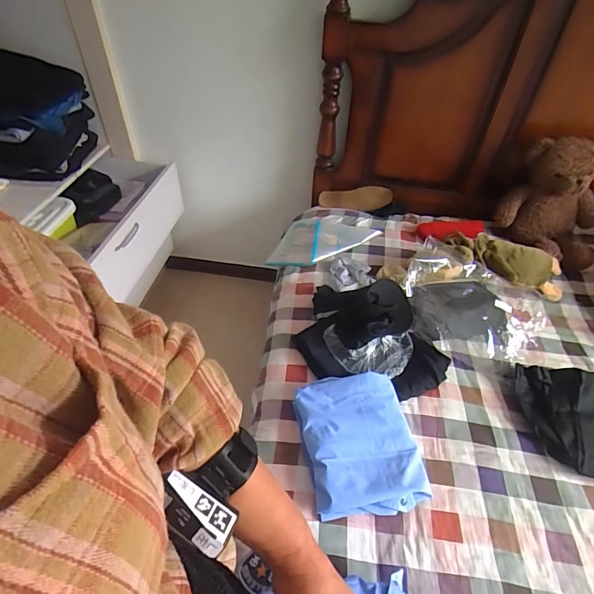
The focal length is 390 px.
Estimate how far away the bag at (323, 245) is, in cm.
129.5
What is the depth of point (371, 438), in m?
0.762
